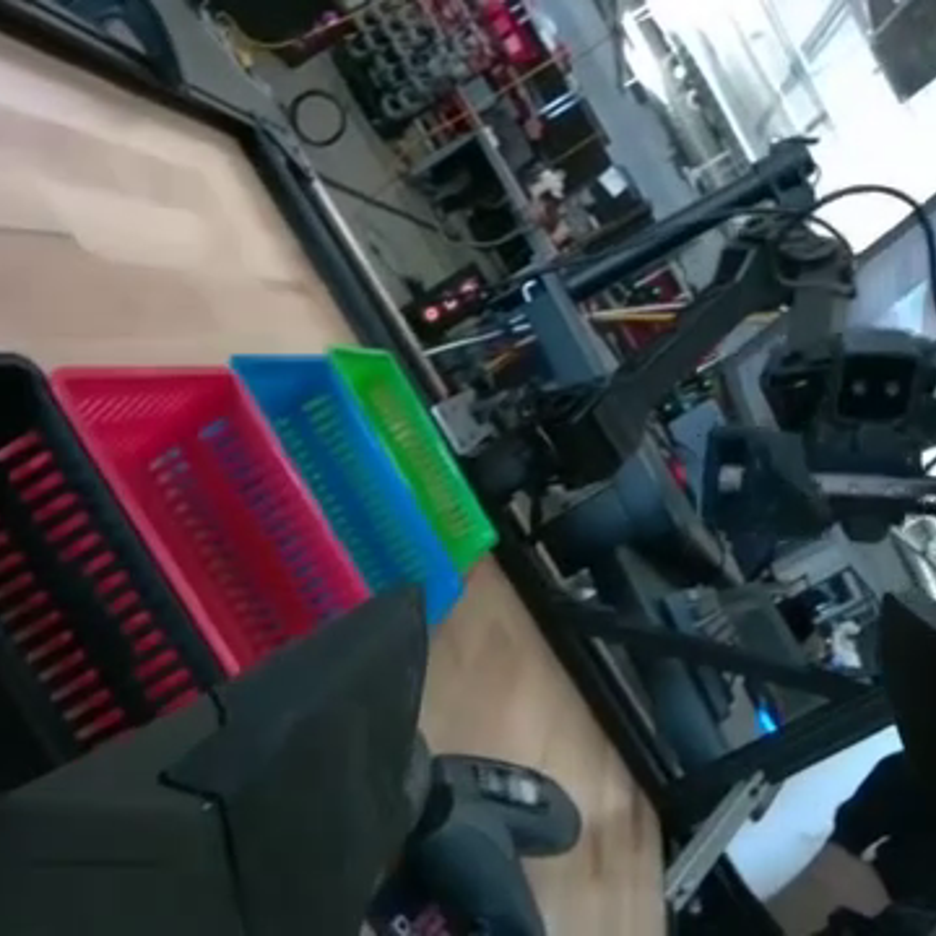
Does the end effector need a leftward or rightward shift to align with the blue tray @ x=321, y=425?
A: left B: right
A: left
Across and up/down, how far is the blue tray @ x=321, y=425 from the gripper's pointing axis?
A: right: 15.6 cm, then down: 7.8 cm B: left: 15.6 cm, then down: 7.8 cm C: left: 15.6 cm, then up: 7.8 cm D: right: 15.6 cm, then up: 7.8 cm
B: left: 15.6 cm, then down: 7.8 cm
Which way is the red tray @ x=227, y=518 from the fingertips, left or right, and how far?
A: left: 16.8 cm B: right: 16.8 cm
A: left: 16.8 cm
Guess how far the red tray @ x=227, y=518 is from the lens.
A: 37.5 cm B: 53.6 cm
A: 37.5 cm
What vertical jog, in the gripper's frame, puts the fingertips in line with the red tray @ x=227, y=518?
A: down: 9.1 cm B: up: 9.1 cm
A: down: 9.1 cm
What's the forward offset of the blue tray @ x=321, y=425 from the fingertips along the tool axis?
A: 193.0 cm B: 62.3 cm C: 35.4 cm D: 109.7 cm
C: 35.4 cm
